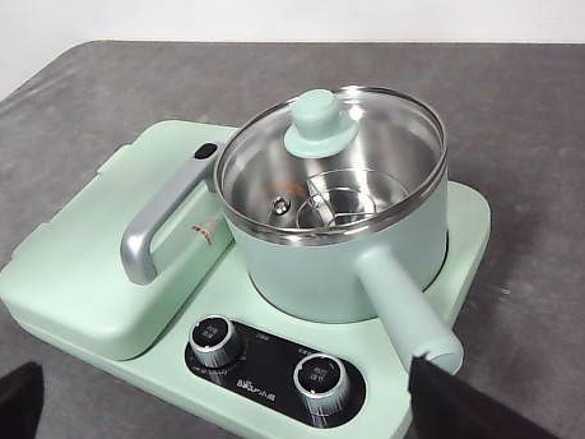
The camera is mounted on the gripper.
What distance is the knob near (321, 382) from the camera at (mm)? 354 millimetres
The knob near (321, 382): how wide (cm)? 3.0 centimetres
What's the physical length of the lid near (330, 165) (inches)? 6.0 inches
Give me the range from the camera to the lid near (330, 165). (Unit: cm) 40.0 centimetres
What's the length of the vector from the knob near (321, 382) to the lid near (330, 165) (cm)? 14.8 centimetres
